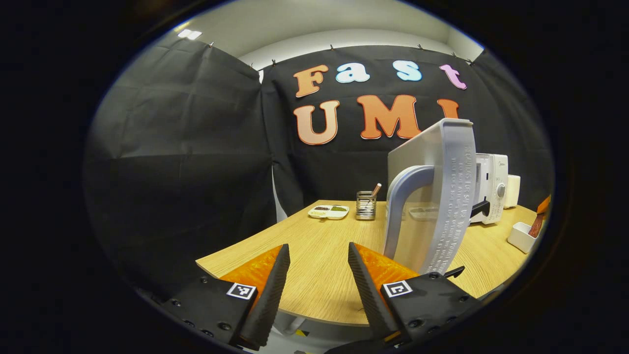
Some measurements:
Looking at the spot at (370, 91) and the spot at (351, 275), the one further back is the spot at (370, 91).
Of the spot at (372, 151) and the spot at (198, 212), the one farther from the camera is the spot at (372, 151).
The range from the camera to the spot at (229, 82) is 75.0 cm.
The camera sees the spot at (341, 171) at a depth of 95.3 cm.
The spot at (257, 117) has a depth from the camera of 99.3 cm.
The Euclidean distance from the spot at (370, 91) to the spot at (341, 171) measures 62.8 cm.
